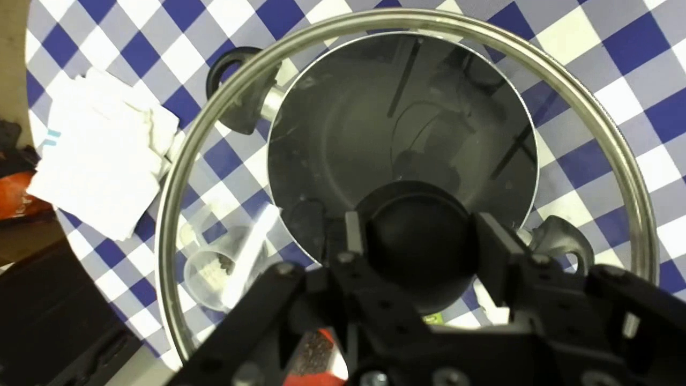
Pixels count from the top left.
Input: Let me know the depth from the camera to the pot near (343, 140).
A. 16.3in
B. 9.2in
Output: B
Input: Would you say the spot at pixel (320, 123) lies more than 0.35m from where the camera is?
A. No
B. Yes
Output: A
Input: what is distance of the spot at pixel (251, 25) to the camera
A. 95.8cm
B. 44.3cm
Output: B
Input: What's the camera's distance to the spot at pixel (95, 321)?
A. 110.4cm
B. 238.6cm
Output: A
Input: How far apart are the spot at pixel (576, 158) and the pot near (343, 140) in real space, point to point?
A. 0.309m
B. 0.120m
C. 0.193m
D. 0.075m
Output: A
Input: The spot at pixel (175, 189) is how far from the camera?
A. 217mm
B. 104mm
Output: A
